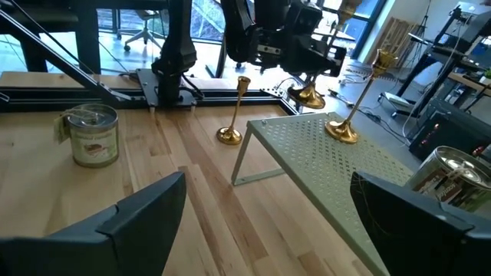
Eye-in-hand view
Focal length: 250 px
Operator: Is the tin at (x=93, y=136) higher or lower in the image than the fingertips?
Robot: The tin at (x=93, y=136) is higher in the image.
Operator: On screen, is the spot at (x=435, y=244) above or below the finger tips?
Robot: In the image, the spot at (x=435, y=244) is below the finger tips.
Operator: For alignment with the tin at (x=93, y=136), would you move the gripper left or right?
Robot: To reach the tin at (x=93, y=136), the hand has to go left.
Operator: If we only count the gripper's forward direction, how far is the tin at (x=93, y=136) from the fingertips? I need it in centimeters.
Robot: Depth-wise, along the approach, the tin at (x=93, y=136) lies in front of the fingers by 28.9 cm.
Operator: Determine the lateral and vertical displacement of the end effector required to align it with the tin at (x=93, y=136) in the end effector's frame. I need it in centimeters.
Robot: To center the tin at (x=93, y=136) on the tool axis, the gripper moves 27.4 cm left and 8.6 cm down.
